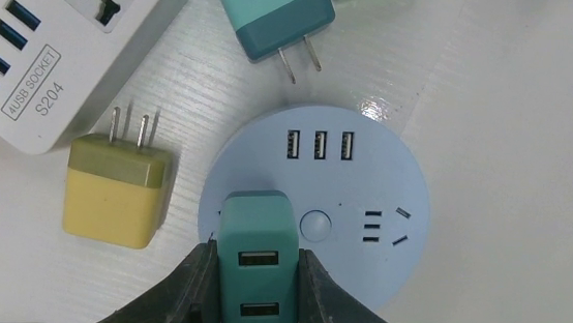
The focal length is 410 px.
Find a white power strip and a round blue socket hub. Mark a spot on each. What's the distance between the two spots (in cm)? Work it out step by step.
White power strip: pixel (65, 29), depth ≈ 15.6 cm
Round blue socket hub: pixel (353, 183), depth ≈ 18.2 cm
Gap in the image plane ≈ 13.0 cm
Depth gap = 18.2 - 15.6 = 2.6 cm
Straight-line distance = √(gap in the image plane² + depth gap²) = √(13.0² + 2.6²) = 13.3 cm
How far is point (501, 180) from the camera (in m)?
0.217
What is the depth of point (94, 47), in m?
0.158
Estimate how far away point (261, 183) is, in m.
0.178
